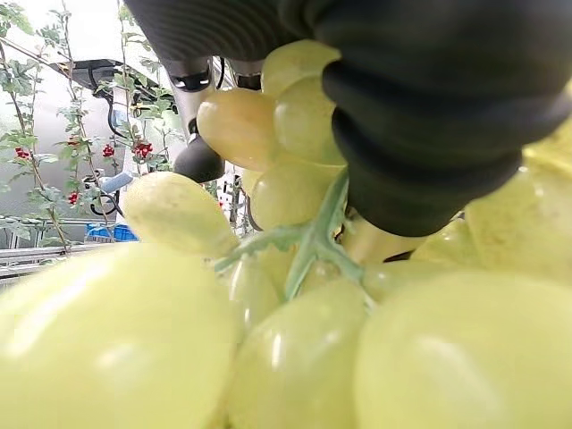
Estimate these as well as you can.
**How far is it from pixel (349, 224) over to pixel (554, 264) in metres? Round it.**
0.05m.

**How far is it from pixel (360, 226) over to pixel (308, 41) in metres? Round it.**
0.05m.

**How far is it from pixel (414, 259) over to pixel (284, 96) in metres? Round it.**
0.06m.

**Need depth of pixel (291, 143) from the camera. Answer in metres. Round it.**
0.08m.

**Check: pixel (414, 259) nearer than 0.048m to camera?**
No.

**I'm checking: pixel (360, 226) further than 0.2m from the camera?**
No.

